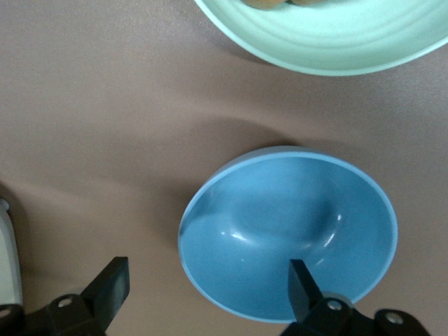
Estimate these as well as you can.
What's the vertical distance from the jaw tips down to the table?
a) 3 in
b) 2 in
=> a
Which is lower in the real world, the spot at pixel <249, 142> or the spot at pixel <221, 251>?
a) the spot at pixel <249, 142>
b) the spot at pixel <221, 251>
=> a
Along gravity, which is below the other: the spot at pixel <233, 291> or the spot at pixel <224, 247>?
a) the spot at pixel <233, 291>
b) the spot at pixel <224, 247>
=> b
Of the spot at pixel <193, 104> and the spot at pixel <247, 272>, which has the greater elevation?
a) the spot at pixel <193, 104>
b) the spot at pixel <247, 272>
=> b
